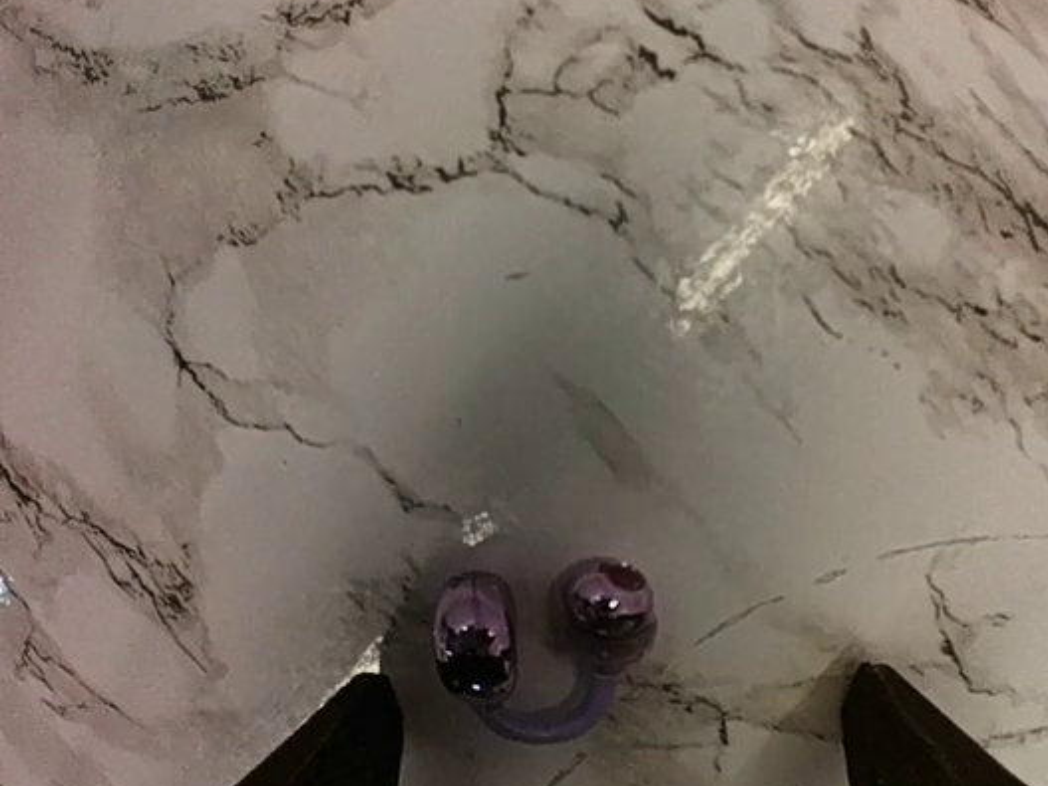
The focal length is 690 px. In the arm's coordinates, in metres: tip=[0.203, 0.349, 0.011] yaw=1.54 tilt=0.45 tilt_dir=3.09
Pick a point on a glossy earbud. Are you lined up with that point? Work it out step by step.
Glossy earbud: at (603, 597)
Going straight down, the gripper lands at: (627, 706)
Offset right in the picture ≈ -0.003 m
Offset up in the picture ≈ 0.020 m
Picture right, in the arm's axes = (cos(yaw), sin(yaw)) = (cos(1.54), sin(1.54)) = (0.031, 1.000)
Picture up, in the arm's axes = (-sin(yaw), cos(yaw)) = (-1.000, 0.031)
Move = offset right × picture right + offset up × picture up = -0.003 × (0.031, 1.000) + 0.020 × (-1.000, 0.031) = (-0.020, -0.002) m
New position = tip + move = (0.203, 0.349) + (-0.020, -0.002) = (0.183, 0.347) m
Distance to move = √((-0.020)² + (-0.002)²) = 0.02010 m
Lined up (within 0.02 m)? 0.02010 ≥ 0.02, so no
